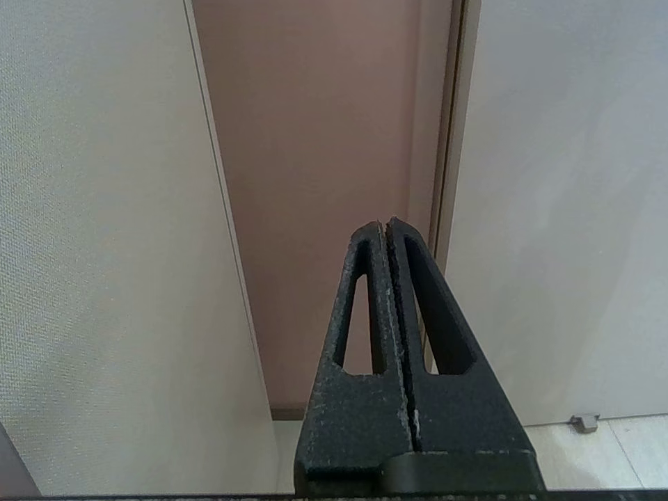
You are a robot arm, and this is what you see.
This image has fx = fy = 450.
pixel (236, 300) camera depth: 59 cm
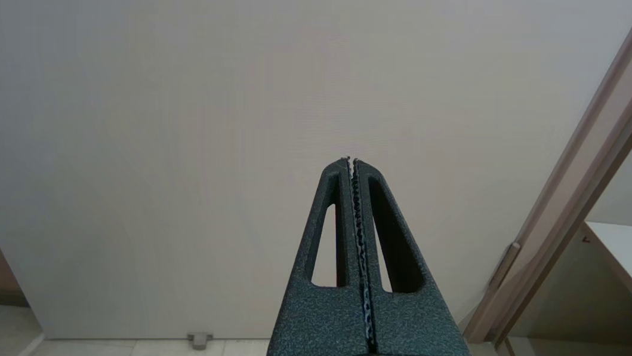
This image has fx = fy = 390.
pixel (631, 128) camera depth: 54 cm
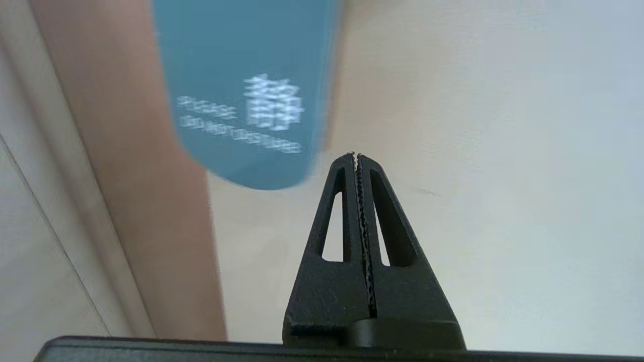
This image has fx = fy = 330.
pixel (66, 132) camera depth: 49 cm
